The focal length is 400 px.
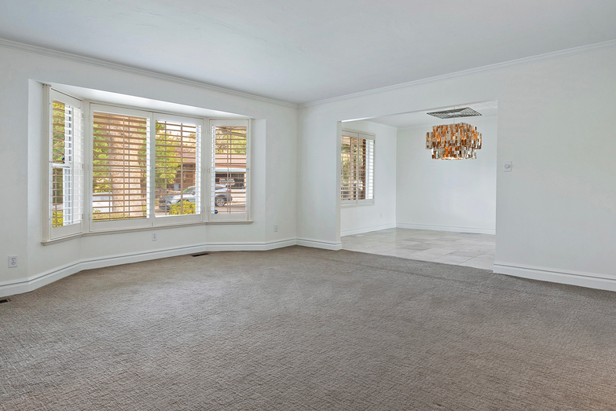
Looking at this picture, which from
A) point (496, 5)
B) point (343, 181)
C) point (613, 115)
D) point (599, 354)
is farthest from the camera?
point (343, 181)

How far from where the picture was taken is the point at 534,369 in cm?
249

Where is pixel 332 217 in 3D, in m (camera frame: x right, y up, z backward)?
(0.44, -0.19, -6.98)

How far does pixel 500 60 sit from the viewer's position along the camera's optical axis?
467 centimetres

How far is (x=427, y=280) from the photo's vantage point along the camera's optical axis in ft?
15.7

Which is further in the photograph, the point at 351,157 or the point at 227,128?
the point at 351,157

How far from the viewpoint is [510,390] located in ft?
7.37

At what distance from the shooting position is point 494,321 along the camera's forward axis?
3.35 metres

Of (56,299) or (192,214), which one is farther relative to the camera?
(192,214)

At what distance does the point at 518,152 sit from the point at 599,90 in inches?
41.4

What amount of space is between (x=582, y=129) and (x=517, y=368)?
3137mm

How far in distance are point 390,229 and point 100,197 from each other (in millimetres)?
6584

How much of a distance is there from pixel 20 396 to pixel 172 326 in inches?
45.2

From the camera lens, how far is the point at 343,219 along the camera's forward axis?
886 centimetres

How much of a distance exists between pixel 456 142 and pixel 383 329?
517 centimetres

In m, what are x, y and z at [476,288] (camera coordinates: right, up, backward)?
(1.87, -0.91, -4.39)

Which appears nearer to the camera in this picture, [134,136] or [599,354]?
[599,354]

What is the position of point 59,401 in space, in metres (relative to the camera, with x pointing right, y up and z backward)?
(-1.33, -1.04, -2.25)

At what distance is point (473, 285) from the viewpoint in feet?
14.7

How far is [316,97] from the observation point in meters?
6.79

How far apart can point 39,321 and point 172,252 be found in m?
2.90

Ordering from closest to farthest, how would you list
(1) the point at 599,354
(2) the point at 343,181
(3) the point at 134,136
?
(1) the point at 599,354, (3) the point at 134,136, (2) the point at 343,181

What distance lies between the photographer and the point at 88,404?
2210 millimetres
